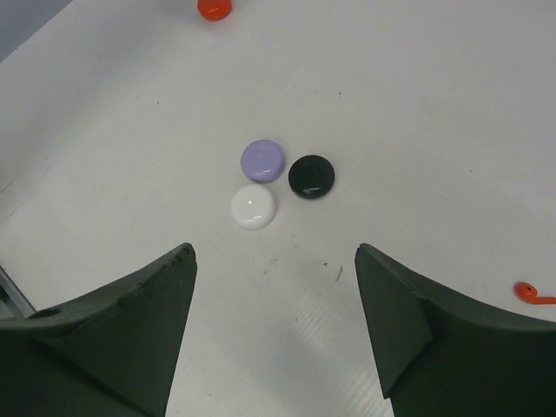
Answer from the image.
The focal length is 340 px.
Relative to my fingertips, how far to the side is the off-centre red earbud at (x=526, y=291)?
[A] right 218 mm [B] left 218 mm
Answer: A
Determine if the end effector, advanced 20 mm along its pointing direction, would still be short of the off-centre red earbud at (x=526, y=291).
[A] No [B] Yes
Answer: B
